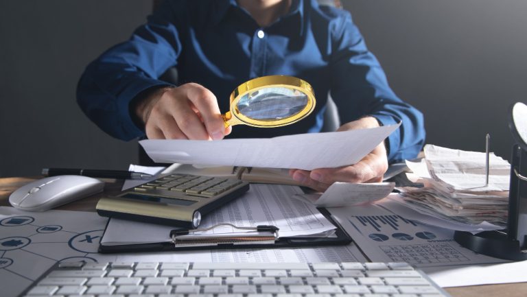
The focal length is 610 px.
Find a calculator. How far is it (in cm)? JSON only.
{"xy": [173, 199], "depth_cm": 61.5}
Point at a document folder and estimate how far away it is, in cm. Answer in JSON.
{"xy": [230, 241], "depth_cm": 54.7}
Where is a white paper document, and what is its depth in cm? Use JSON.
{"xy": [273, 150], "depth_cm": 62.5}
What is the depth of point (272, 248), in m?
0.549
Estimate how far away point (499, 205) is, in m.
0.606
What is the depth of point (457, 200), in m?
0.616
